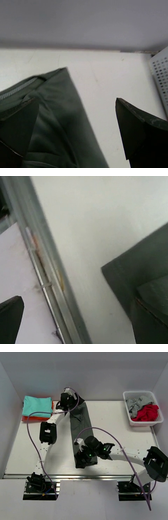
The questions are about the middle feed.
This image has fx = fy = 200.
Does the aluminium rail at pixel (44, 271) sit on the left-hand side of the gripper in this picture? Yes
Forward distance along the gripper's pointing direction, fingertips to the aluminium rail at pixel (44, 271)? About 9.4 centimetres
